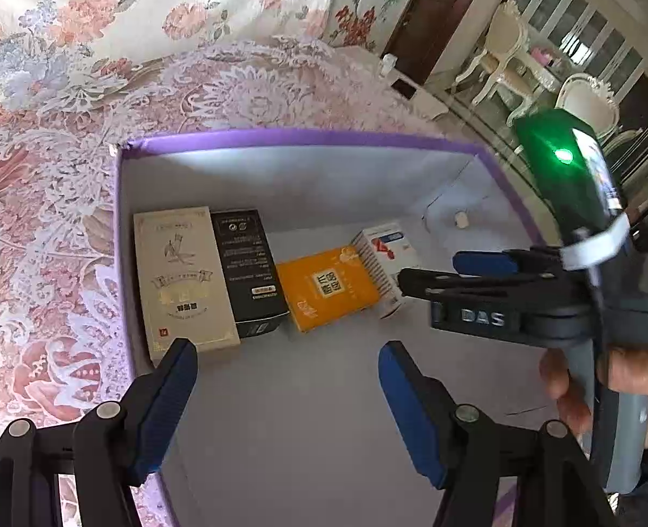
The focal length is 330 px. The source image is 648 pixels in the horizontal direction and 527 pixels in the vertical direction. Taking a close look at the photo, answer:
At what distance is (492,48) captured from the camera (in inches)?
88.11

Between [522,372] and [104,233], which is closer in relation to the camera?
[104,233]

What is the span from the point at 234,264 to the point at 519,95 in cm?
325.9

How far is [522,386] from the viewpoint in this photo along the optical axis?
288 mm

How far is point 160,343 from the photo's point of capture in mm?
159

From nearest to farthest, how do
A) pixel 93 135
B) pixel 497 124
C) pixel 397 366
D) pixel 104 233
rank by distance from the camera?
1. pixel 397 366
2. pixel 104 233
3. pixel 93 135
4. pixel 497 124

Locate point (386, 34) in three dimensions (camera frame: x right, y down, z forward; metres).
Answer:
(0.326, -1.070, 1.290)

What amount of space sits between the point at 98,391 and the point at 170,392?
153 mm

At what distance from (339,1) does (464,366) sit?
45.00 inches

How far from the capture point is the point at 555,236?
2.234 meters

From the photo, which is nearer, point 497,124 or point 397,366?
point 397,366

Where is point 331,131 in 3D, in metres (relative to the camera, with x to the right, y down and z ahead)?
(0.006, -0.083, 0.199)

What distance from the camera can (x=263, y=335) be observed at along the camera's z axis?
0.769ft

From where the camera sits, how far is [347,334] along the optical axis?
0.260 meters

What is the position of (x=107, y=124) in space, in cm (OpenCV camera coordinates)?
(-23.1, -15.2, 28.4)

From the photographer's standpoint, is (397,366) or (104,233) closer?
(397,366)

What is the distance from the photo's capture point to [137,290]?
17.1 cm

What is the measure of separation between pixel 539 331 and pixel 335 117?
0.368 metres

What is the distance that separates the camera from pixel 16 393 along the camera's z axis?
0.149 meters

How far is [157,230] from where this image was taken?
18.7cm

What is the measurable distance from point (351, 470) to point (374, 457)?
0.021m

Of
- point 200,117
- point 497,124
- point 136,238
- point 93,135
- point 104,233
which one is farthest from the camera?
point 497,124

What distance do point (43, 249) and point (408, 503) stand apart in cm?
36.3
